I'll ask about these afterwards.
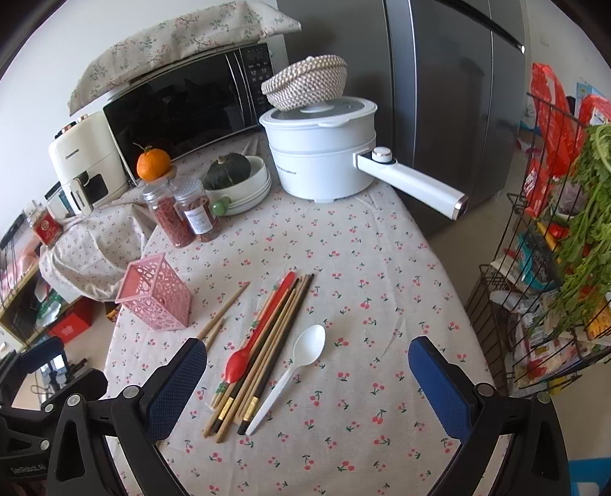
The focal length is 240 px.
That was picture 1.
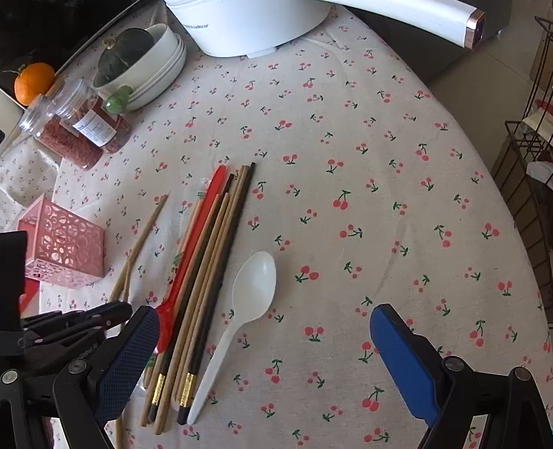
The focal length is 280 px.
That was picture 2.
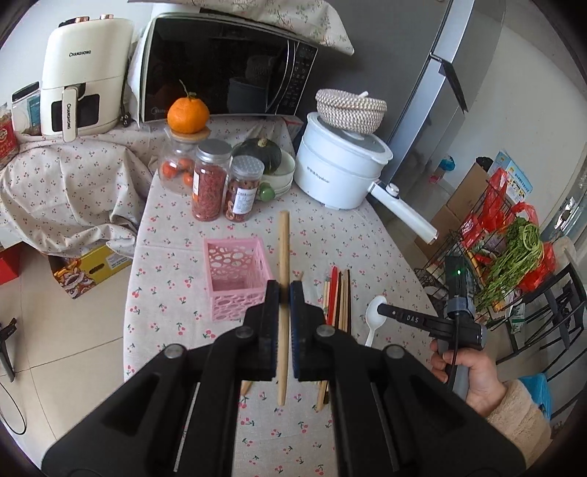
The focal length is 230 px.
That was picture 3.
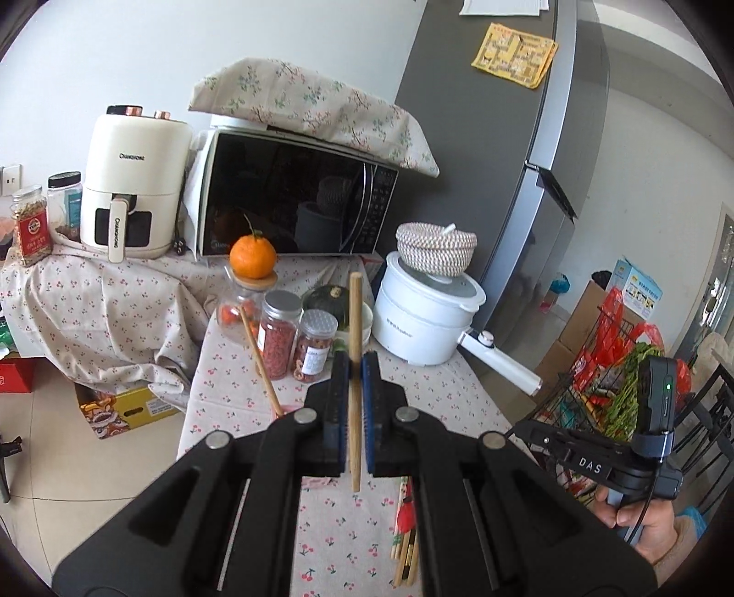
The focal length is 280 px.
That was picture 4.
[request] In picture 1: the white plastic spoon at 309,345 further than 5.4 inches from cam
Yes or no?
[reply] Yes
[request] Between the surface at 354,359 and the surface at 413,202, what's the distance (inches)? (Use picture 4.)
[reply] 31.8 inches
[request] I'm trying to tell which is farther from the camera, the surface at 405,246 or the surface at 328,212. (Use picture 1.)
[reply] The surface at 328,212
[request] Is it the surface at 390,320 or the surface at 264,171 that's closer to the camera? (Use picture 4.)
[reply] The surface at 264,171
